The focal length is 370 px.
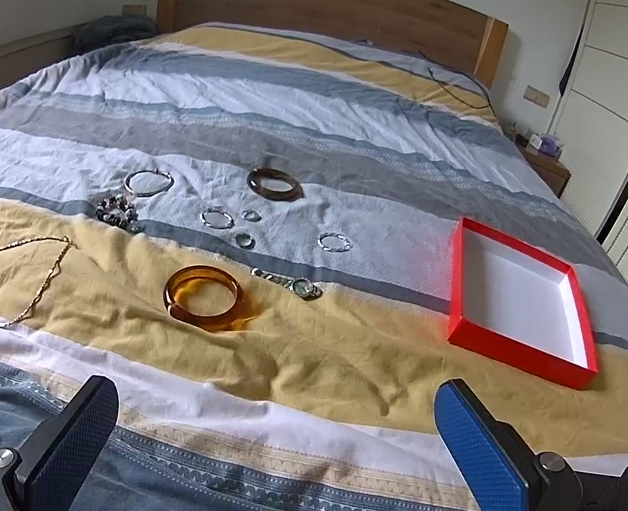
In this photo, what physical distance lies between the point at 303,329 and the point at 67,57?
7.004ft

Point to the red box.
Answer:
(519, 335)

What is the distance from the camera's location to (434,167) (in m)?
0.721

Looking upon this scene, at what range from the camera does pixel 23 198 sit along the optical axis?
393 millimetres

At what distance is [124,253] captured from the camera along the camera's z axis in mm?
357

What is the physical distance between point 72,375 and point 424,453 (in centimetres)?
28.6

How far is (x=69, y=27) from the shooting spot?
145.0 centimetres

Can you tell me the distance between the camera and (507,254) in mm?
498

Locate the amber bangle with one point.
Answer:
(205, 299)

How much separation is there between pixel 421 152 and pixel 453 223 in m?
0.278

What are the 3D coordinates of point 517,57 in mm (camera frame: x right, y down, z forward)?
(1151, -1093, 1633)

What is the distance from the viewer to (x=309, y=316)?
35.2 centimetres

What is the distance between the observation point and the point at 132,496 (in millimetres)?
177

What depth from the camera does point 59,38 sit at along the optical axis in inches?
55.18

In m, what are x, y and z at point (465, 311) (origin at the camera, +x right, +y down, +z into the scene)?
(0.177, 0.063, 0.405)

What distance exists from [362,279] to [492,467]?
34.4 centimetres

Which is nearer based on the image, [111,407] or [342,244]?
[111,407]

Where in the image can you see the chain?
[21, 277]

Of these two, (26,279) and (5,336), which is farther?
(26,279)

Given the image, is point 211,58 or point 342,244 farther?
point 211,58
